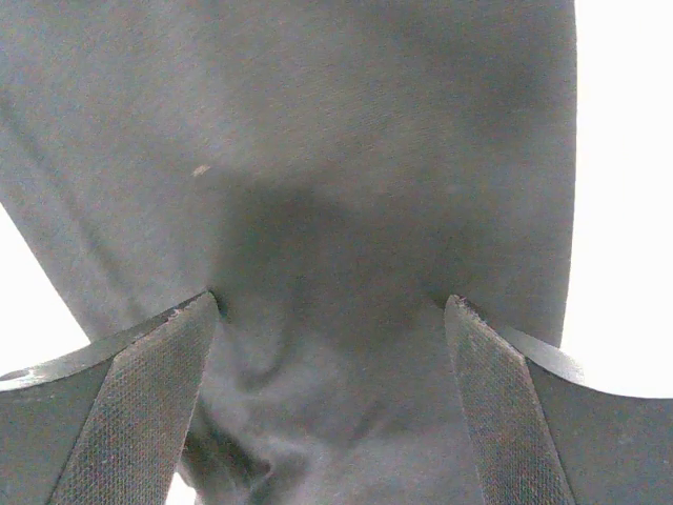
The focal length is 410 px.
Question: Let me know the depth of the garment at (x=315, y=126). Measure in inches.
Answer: 4.9

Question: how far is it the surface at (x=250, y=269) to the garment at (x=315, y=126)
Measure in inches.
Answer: 2.2

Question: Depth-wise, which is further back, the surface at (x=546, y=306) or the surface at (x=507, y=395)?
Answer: surface at (x=546, y=306)

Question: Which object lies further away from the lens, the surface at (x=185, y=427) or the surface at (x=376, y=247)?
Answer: surface at (x=376, y=247)

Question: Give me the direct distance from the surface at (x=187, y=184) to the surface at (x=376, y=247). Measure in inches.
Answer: 2.6

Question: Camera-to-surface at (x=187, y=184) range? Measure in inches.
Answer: 5.3

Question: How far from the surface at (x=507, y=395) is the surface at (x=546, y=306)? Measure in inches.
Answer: 2.9

